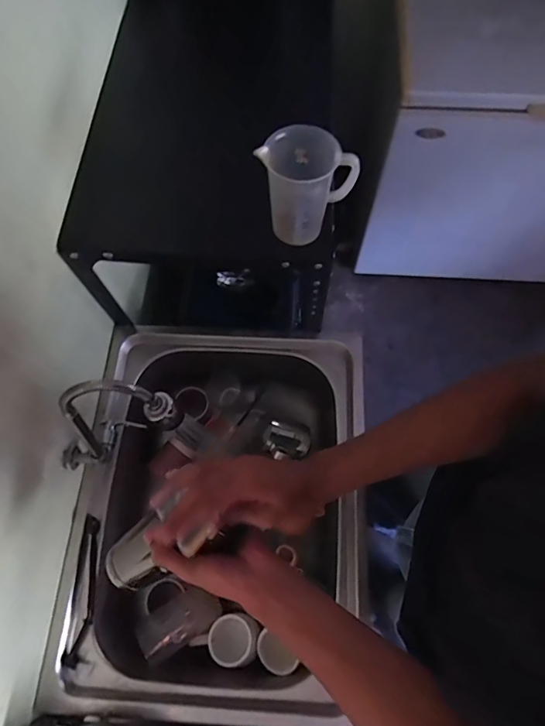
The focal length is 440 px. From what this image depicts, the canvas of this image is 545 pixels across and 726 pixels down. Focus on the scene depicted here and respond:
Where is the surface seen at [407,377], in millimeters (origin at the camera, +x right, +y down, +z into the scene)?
(506, 54, 1650)

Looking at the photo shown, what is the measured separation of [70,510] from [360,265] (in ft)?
4.91

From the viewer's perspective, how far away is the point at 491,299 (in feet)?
5.54

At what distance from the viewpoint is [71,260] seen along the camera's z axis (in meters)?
0.67

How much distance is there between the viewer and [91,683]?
0.65 metres

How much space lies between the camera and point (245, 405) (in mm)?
905

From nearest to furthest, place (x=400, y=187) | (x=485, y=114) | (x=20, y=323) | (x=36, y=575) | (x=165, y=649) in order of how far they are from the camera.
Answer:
(x=20, y=323) < (x=36, y=575) < (x=165, y=649) < (x=485, y=114) < (x=400, y=187)

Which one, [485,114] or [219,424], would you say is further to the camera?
[485,114]

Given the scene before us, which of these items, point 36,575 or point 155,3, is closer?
point 36,575

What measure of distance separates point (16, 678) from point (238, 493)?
0.45 m

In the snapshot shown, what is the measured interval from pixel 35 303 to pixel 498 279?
1665 mm

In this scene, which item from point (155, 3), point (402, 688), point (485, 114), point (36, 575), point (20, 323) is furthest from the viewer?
point (485, 114)

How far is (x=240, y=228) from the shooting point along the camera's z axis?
0.93 m

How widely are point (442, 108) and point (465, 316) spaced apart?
2.630 feet

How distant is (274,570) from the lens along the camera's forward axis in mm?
454

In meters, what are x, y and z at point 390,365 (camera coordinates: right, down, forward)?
(0.445, 0.010, 1.661)

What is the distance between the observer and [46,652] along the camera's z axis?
64.9 cm

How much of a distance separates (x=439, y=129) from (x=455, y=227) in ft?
1.60

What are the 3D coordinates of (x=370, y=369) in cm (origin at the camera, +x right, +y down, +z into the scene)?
(36.4, 2.4, 163.6)

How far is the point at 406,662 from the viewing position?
396 mm

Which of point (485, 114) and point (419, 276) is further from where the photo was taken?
point (419, 276)

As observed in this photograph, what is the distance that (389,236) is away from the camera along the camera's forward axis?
1686mm

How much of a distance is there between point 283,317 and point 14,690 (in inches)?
31.39
